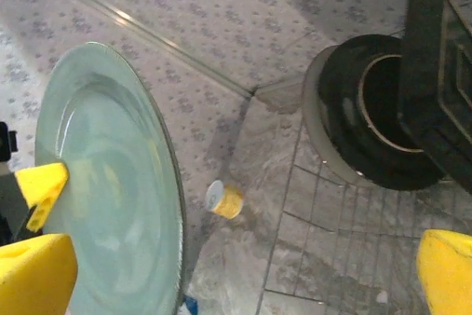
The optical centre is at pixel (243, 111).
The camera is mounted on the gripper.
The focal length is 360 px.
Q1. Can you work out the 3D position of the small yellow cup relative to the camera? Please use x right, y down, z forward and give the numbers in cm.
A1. (-4.2, 20.1, 83.4)

